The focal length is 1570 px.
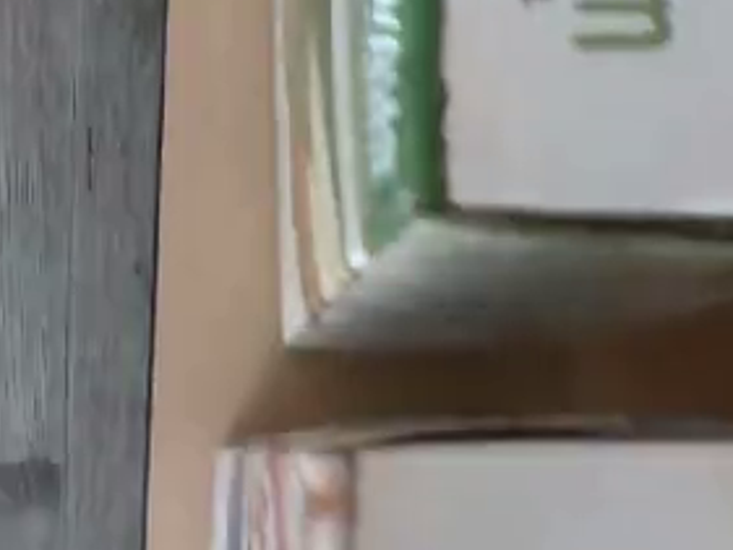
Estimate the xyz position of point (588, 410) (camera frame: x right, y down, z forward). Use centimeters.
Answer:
(5.0, 3.1, 35.5)

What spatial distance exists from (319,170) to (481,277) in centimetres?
4.4

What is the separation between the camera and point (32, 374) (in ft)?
1.392

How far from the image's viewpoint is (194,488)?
13.60 inches

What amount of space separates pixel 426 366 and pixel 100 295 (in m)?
0.117

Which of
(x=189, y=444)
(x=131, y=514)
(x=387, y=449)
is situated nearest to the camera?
(x=387, y=449)

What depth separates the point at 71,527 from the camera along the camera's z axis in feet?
1.377

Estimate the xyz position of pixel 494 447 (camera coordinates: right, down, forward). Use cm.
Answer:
(1.2, 1.6, 14.9)

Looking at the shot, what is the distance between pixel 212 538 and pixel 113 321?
4.08 inches

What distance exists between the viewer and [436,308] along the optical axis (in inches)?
9.34

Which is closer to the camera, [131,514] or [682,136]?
[682,136]

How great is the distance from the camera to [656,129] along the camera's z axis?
0.155m

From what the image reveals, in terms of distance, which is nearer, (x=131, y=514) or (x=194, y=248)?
(x=194, y=248)

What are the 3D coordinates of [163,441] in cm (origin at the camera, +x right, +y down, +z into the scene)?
(-4.5, 3.7, 34.8)

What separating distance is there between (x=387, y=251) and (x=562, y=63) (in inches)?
1.23

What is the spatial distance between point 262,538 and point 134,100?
0.800ft

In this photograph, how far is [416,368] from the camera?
35.1 centimetres

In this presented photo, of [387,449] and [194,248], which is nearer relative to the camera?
[387,449]

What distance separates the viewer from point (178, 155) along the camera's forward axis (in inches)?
14.00

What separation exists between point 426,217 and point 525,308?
0.297ft

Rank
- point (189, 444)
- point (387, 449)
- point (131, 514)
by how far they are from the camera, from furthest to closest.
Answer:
point (131, 514) → point (189, 444) → point (387, 449)

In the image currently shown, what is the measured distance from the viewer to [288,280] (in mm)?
319

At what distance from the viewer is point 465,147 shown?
0.498 feet
